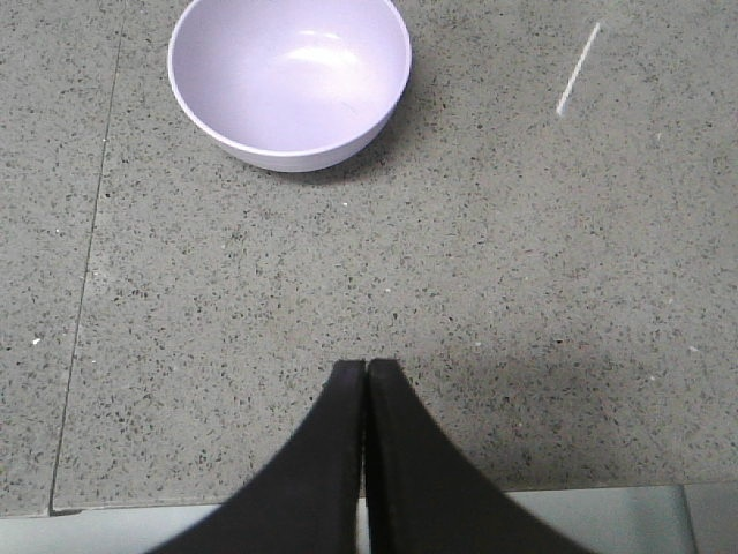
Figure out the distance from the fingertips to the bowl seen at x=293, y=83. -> 0.285 meters
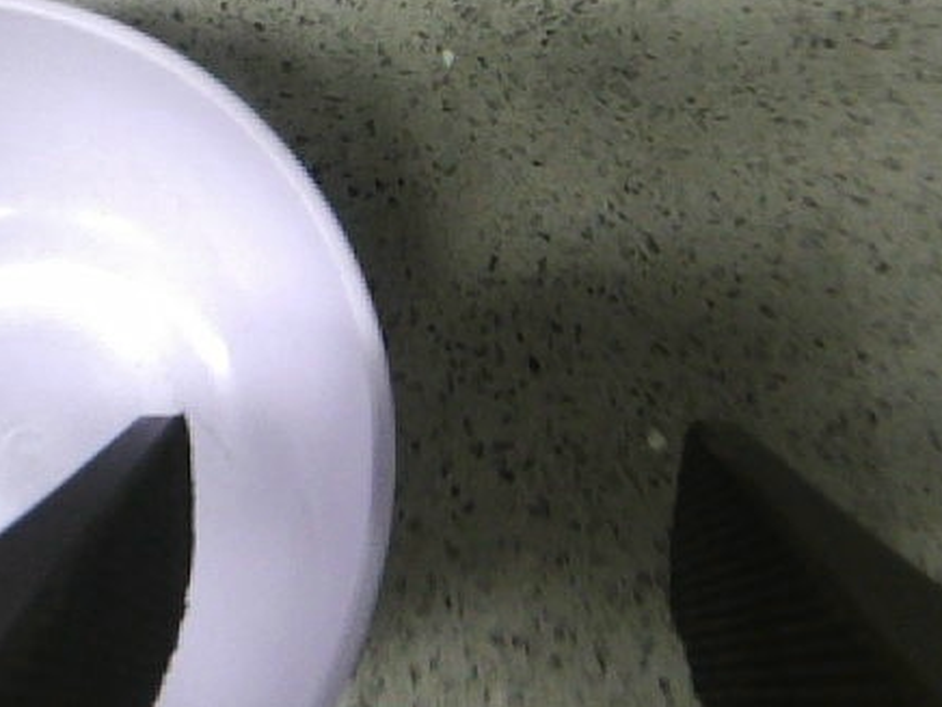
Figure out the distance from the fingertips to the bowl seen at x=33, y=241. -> 0.109 meters
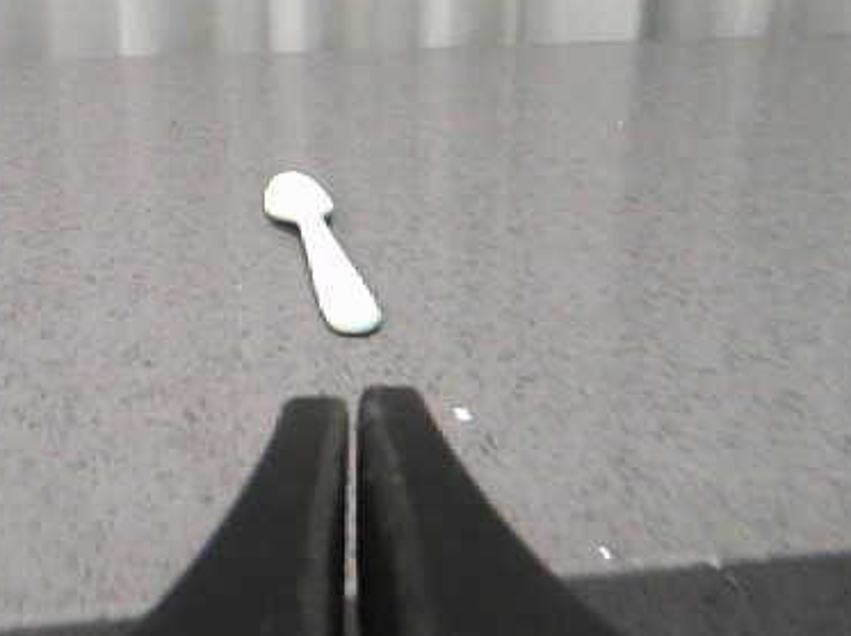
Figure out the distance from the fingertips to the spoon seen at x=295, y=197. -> 0.423 meters
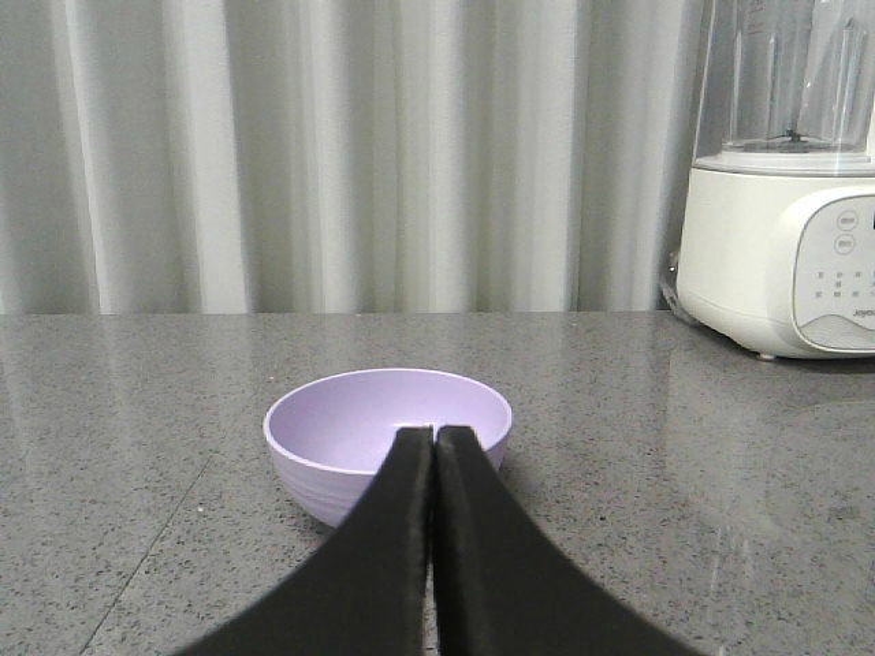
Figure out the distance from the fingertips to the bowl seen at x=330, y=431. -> 0.295 meters
